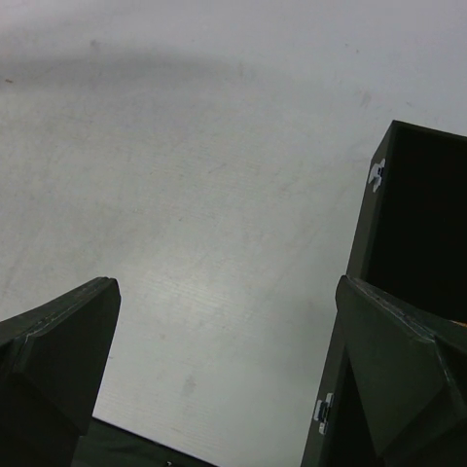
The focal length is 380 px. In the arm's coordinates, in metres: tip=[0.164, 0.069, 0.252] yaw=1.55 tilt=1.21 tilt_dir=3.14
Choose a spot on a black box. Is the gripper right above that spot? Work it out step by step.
Black box: at (444, 215)
Where the gripper would land: (236, 333)
Offset right in the picture: about 0.202 m
Offset up in the picture: about 0.103 m
Picture right, in the arm's axes = (cos(yaw), sin(yaw)) = (cos(1.55), sin(1.55)) = (0.021, 1.000)
Picture up, in the arm's axes = (-sin(yaw), cos(yaw)) = (-1.000, 0.021)
Move = offset right * picture right + offset up * picture up = 0.202 * (0.021, 1.000) + 0.103 * (-1.000, 0.021) = (-0.099, 0.204) m
Goal = tip + move = (0.164, 0.069) + (-0.099, 0.204) = (0.065, 0.273) m
Distance to move = sqrt((-0.099)^2 + 0.204^2) = 0.227 m
Lined up (within 0.02 m)? 0.227 >= 0.02, so no
